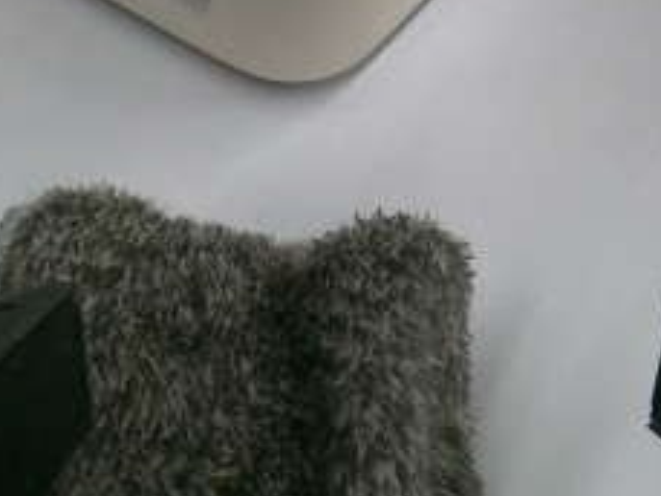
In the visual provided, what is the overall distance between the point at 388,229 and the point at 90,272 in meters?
0.064

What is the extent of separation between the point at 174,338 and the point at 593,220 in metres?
0.125

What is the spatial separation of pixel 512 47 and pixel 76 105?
0.480ft

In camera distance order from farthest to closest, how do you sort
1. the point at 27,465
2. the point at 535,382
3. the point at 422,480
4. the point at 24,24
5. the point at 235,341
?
the point at 24,24 > the point at 535,382 > the point at 235,341 > the point at 422,480 > the point at 27,465

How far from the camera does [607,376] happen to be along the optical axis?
0.535 feet

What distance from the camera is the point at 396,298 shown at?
0.125 m

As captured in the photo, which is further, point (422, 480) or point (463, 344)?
point (463, 344)

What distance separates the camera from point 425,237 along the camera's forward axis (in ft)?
0.429

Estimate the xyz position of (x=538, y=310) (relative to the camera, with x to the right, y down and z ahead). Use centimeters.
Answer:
(5.6, 1.7, 17.1)

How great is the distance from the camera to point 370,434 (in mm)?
113

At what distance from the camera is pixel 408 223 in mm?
132

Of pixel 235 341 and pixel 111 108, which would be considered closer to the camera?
pixel 235 341

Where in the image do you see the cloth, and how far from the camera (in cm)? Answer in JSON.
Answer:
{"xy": [252, 396], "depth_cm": 14.0}

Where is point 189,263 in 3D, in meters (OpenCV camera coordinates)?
(-0.032, 0.004, 0.140)

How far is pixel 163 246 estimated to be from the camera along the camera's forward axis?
0.138 meters

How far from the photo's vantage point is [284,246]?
15.9 centimetres

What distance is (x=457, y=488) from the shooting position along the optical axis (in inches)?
5.19

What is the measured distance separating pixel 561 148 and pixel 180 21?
0.124 meters
